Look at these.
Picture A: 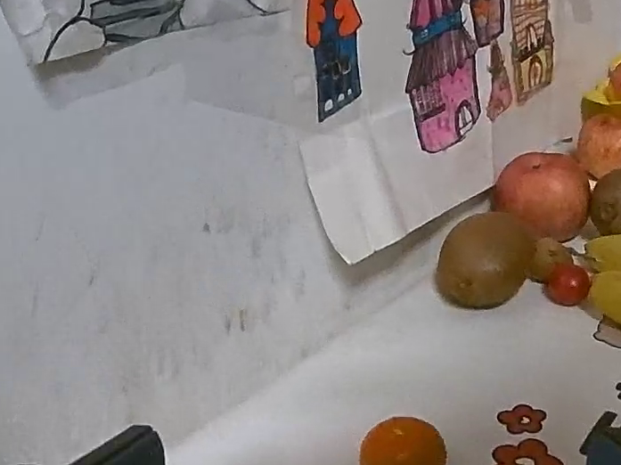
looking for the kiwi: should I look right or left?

right

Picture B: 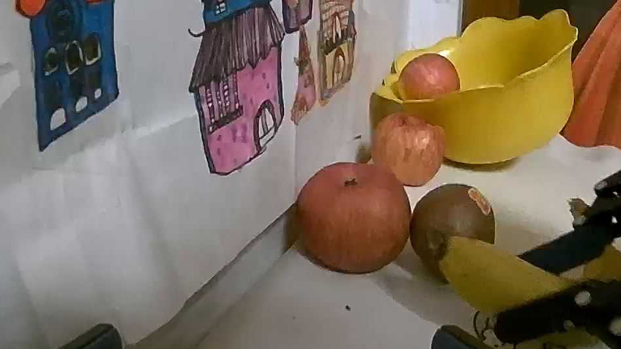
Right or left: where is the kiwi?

right

